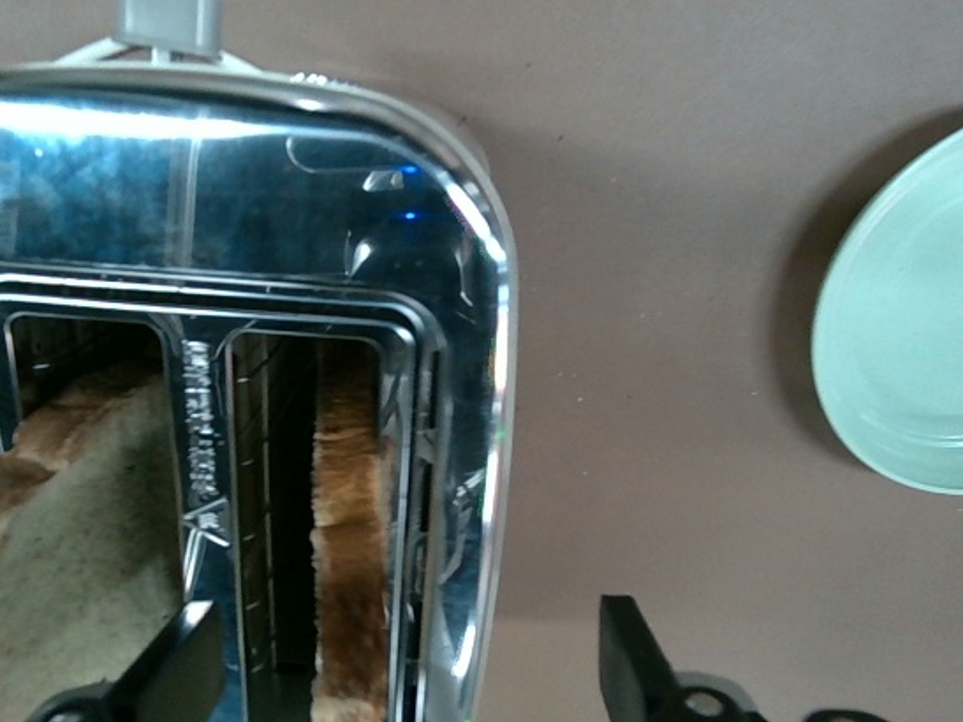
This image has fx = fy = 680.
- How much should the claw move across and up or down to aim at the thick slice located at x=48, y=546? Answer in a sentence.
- The sideways and vertical offset from the gripper's axis to the thick slice located at x=48, y=546 is 8.2 cm left and 2.1 cm up.
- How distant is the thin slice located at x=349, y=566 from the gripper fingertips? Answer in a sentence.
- The separation between the fingertips and the thin slice located at x=349, y=566 measures 2.5 cm.
